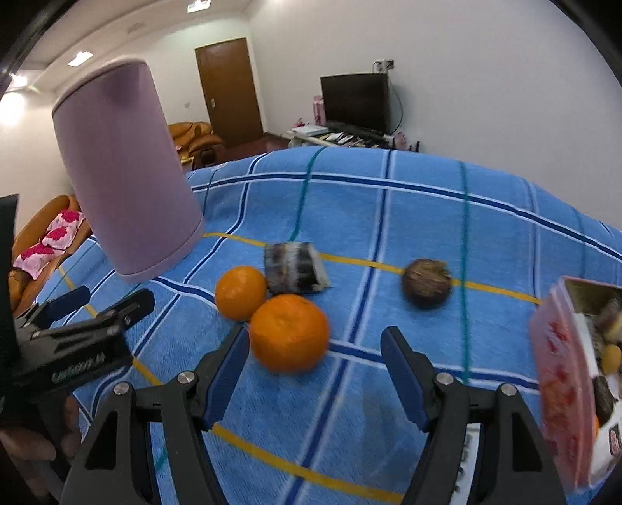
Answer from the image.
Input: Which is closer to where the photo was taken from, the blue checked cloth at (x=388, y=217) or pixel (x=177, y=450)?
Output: pixel (x=177, y=450)
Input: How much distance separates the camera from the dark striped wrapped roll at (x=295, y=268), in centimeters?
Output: 15.8 cm
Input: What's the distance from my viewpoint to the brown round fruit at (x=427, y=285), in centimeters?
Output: 14.9 cm
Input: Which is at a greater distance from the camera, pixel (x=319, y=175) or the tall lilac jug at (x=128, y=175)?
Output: pixel (x=319, y=175)
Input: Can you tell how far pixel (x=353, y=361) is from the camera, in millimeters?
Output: 137 mm
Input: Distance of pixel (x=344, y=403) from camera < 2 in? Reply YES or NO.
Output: NO
